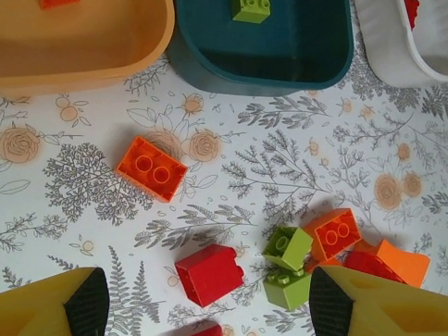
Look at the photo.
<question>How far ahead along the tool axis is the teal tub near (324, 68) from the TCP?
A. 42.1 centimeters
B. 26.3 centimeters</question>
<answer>B</answer>
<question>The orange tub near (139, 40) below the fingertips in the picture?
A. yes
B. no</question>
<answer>B</answer>
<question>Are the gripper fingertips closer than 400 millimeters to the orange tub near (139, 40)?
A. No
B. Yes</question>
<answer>B</answer>
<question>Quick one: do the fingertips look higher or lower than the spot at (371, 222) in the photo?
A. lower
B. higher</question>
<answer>A</answer>
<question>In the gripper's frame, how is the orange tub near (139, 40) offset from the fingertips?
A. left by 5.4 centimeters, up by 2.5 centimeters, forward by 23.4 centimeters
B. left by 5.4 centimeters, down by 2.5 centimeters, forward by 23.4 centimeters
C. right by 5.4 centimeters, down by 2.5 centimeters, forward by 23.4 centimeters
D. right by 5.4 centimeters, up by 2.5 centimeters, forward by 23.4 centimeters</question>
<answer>A</answer>
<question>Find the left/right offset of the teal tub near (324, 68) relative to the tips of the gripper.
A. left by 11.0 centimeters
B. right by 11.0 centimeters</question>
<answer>B</answer>
